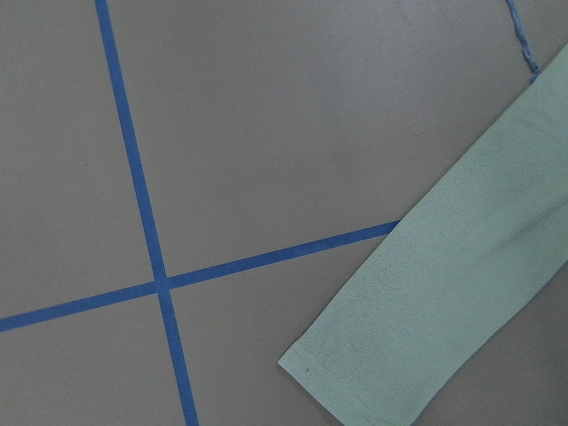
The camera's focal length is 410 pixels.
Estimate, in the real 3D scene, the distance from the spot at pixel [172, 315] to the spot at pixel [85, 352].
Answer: 7 centimeters
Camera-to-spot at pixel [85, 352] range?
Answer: 32 centimeters
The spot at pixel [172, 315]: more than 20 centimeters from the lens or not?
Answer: yes
